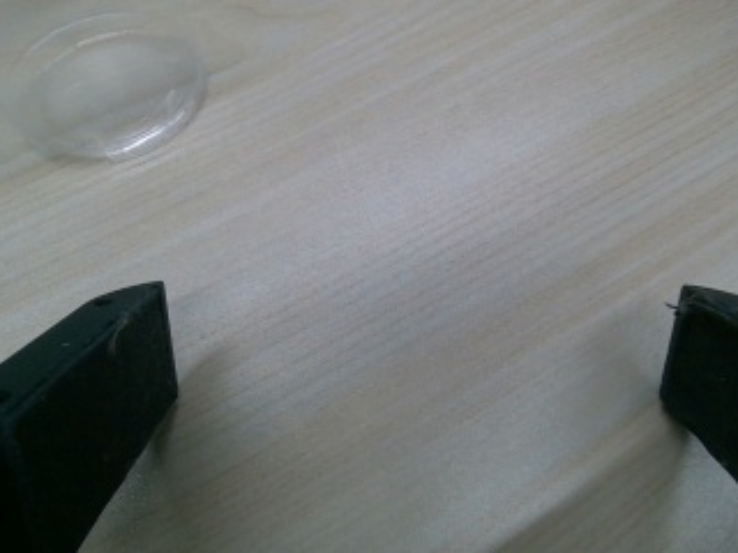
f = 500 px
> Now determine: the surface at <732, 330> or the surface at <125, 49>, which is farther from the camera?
The surface at <125, 49> is further.
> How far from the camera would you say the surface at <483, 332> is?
Around 10.3 centimetres.
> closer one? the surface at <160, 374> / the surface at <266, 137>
The closer one is the surface at <160, 374>.
